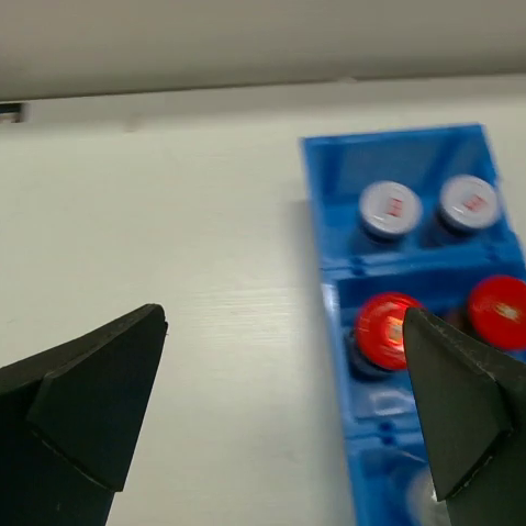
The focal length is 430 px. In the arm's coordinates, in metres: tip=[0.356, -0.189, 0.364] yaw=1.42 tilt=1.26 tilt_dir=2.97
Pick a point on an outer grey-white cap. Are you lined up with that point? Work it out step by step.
Outer grey-white cap: pixel (389, 208)
Going straight down, the gripper lands at: (271, 399)
Gap right in the picture ≈ 0.117 m
Gap up in the picture ≈ 0.185 m
Picture right, in the arm's axes = (cos(yaw), sin(yaw)) = (cos(1.42), sin(1.42)) = (0.150, 0.989)
Picture up, in the arm's axes = (-sin(yaw), cos(yaw)) = (-0.989, 0.150)
Move = gap right × picture right + gap up × picture up = 0.117 × (0.150, 0.989) + 0.185 × (-0.989, 0.150) = (-0.165, 0.143) m
Goal = tip + move = (0.356, -0.189) + (-0.165, 0.143) = (0.191, -0.046) m
Distance to move = √((-0.165)² + 0.143²) = 0.218 m
Lined up (within 0.02 m)? 0.218 ≥ 0.02, so no
